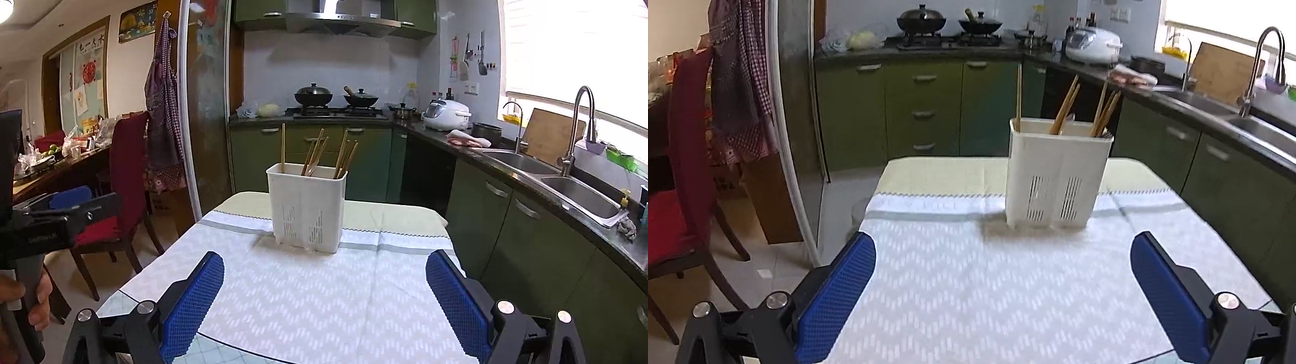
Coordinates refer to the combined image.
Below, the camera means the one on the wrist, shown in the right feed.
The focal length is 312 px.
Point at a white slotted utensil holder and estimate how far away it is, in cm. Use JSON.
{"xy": [1058, 172], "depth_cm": 43.0}
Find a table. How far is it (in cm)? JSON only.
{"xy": [995, 303], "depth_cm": 33.5}
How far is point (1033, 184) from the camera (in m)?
0.437
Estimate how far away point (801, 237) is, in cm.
123.8
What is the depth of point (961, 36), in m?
2.042
